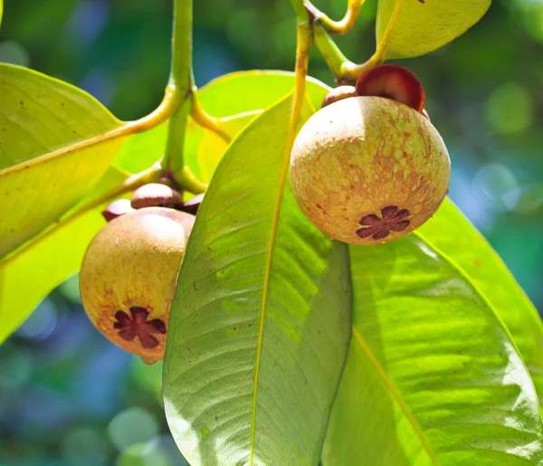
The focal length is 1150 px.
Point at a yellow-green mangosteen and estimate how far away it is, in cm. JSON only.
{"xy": [368, 169], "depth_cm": 39.1}
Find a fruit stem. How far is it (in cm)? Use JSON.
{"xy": [338, 57], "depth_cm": 44.4}
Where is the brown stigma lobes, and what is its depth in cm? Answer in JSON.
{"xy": [384, 223], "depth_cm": 40.3}
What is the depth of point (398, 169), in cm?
39.2
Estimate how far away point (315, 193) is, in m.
0.398
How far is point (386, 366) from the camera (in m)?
0.458
